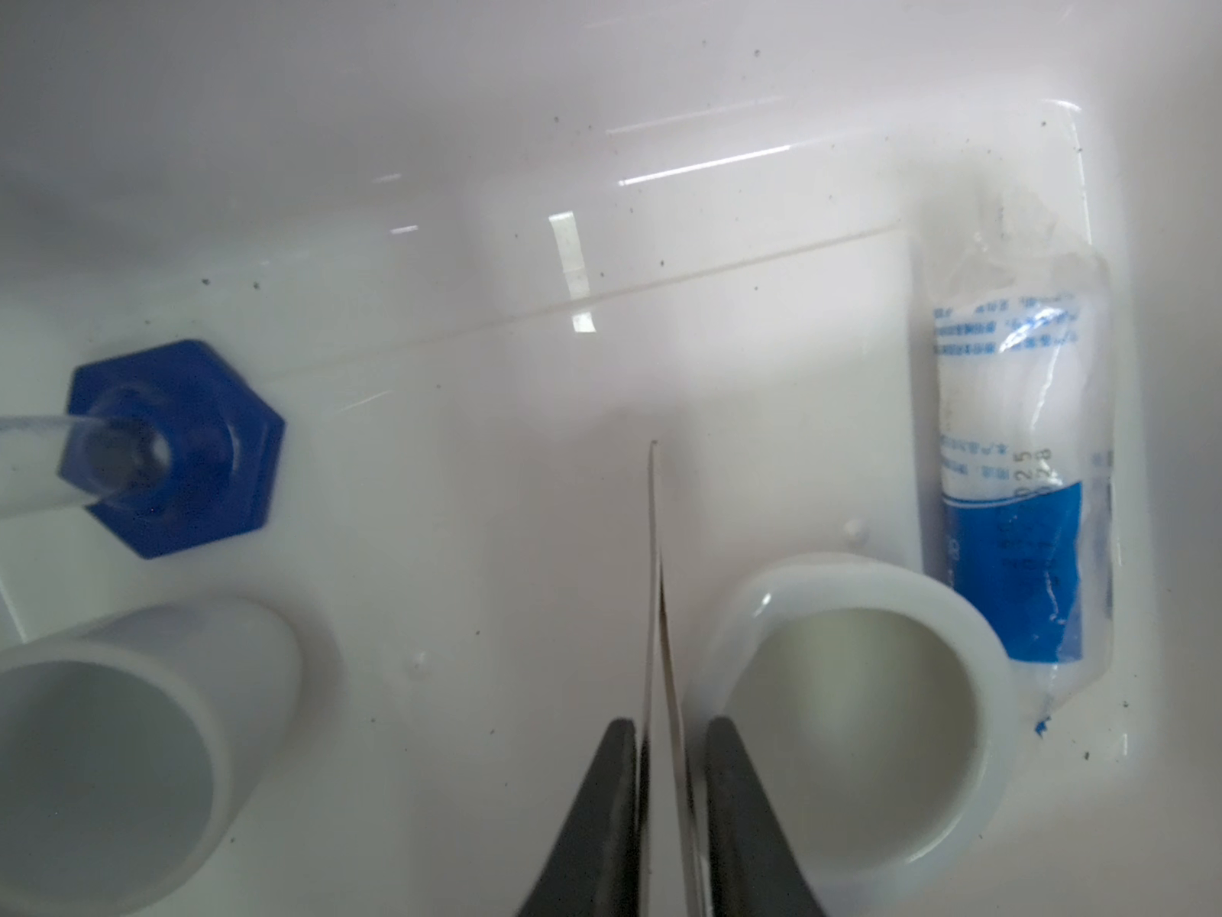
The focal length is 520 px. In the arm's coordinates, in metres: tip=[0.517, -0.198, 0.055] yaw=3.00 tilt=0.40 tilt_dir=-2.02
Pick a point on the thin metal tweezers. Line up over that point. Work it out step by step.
Thin metal tweezers: pixel (661, 636)
Spot straight below the gripper: (650, 660)
Offset right in the picture ≈ 0.002 m
Offset up in the picture ≈ 0.005 m
Picture right, in the arm's axes = (cos(yaw), sin(yaw)) = (cos(3.00), sin(3.00)) = (-0.990, 0.141)
Picture up, in the arm's axes = (-sin(yaw), cos(yaw)) = (-0.141, -0.990)
Move = offset right · picture right + offset up · picture up = 0.002 · (-0.990, 0.141) + 0.005 · (-0.141, -0.990) = (-0.003, -0.005) m
Goal = tip + move = (0.517, -0.198) + (-0.003, -0.005) = (0.514, -0.203) m
Length of the move = √((-0.003)² + (-0.005)²) = 0.006 m
Lined up already (within 0.02 m)? 0.006 < 0.02, so yes
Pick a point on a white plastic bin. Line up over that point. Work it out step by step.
White plastic bin: pixel (499, 380)
Spot straight below the gripper: (650, 660)
Offset right in the picture ≈ -0.034 m
Offset up in the picture ≈ 0.065 m
Picture right, in the arm's axes = (cos(yaw), sin(yaw)) = (cos(3.00), sin(3.00)) = (-0.990, 0.141)
Picture up, in the arm's axes = (-sin(yaw), cos(yaw)) = (-0.141, -0.990)
Move = offset right · picture right + offset up · picture up = -0.034 · (-0.990, 0.141) + 0.065 · (-0.141, -0.990) = (0.024, -0.069) m
Goal = tip + move = (0.517, -0.198) + (0.024, -0.069) = (0.541, -0.267) m
Length of the move = √(0.024² + (-0.069)²) = 0.073 m
Lined up already (within 0.02 m)? 0.073 ≥ 0.02, so no
